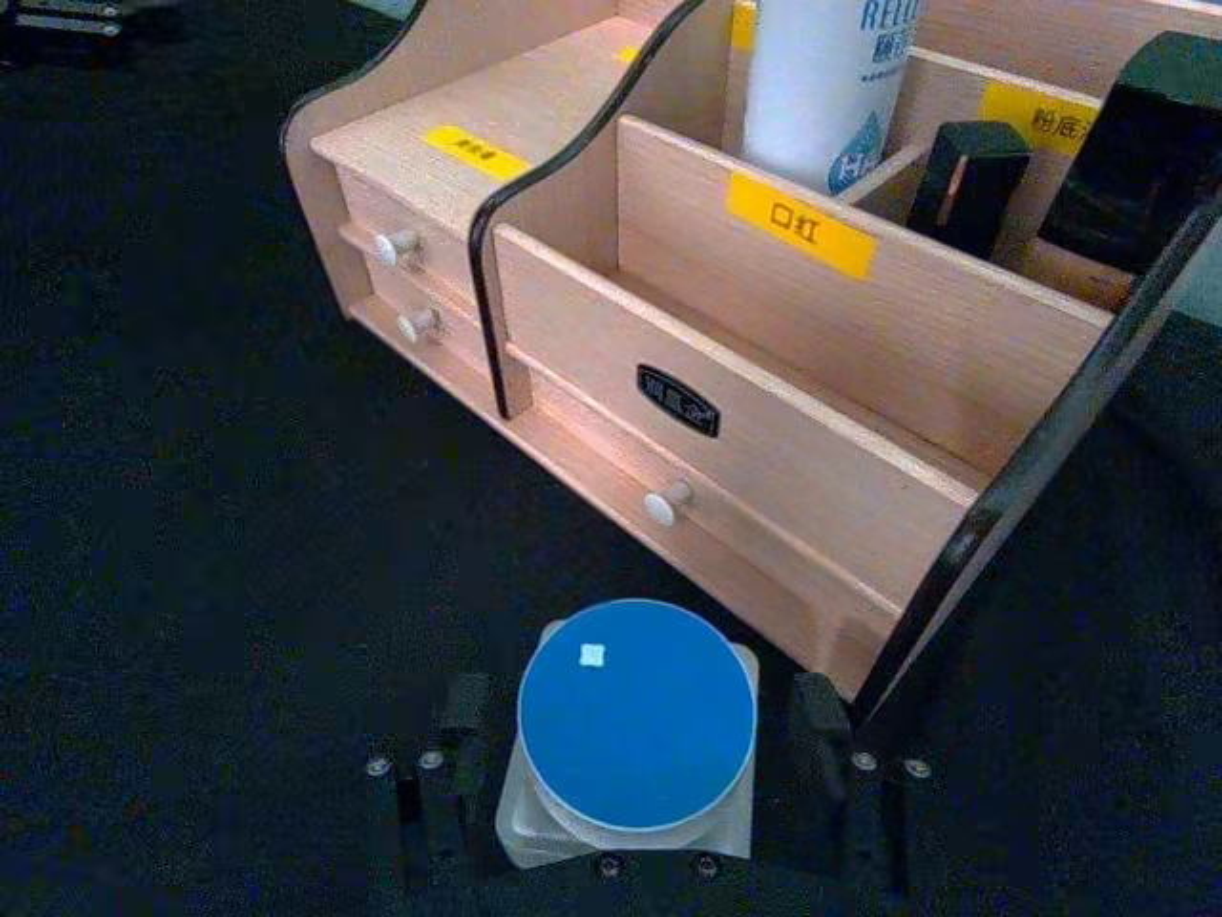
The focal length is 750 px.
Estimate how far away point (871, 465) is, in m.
0.173
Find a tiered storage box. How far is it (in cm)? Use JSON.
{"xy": [802, 365], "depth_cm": 25.0}
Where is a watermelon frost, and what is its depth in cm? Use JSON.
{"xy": [634, 717], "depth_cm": 16.5}
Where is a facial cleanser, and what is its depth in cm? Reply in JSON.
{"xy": [831, 86], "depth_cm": 20.6}
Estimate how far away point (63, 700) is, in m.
0.232
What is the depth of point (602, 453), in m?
0.276
